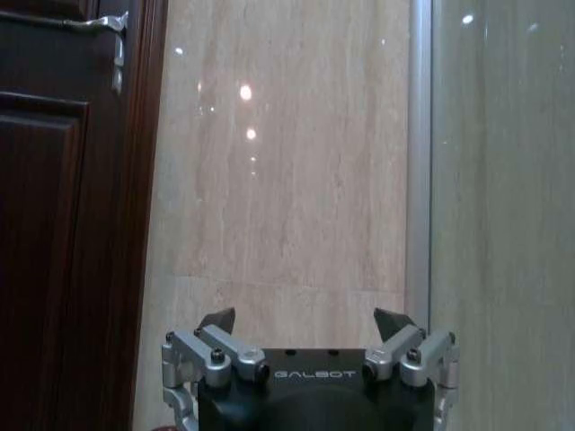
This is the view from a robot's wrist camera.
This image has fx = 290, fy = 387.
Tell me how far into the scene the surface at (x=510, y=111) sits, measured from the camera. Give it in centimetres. About 60.2cm
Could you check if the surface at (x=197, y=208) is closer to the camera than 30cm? No
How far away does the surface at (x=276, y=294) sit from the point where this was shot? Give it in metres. About 0.531m
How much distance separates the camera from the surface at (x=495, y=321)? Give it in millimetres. About 566mm
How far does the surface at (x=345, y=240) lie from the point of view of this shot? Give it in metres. About 0.553m
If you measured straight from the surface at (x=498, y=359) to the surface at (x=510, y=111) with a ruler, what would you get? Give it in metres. About 0.381m
